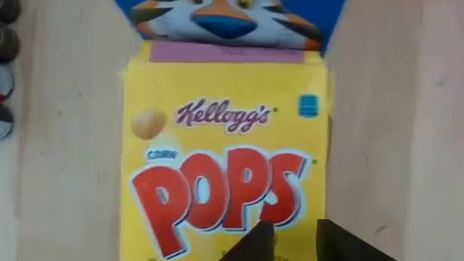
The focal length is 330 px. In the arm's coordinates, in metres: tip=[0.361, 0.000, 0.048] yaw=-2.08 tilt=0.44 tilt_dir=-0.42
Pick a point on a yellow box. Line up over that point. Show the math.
Yellow box: pixel (224, 185)
Where the gripper would land: (293, 231)
Error right in the image ~ -0.022 m
Error up in the image ~ 0.015 m
Image right, in the arm's axes = (cos(yaw), sin(yaw)) = (cos(-2.08), sin(-2.08)) = (-0.487, -0.873)
Image up, in the arm's axes = (-sin(yaw), cos(yaw)) = (0.873, -0.487)
Move = error right * image right + error up * image up = -0.022 * (-0.487, -0.873) + 0.015 * (0.873, -0.487) = (0.024, 0.012) m
Goal = tip + move = (0.361, 0.000) + (0.024, 0.012) = (0.385, 0.012) m
Length of the move = sqrt(0.024**2 + 0.012**2) = 0.027 m
Already lined up (within 0.02 m)? 0.027 >= 0.02, so no
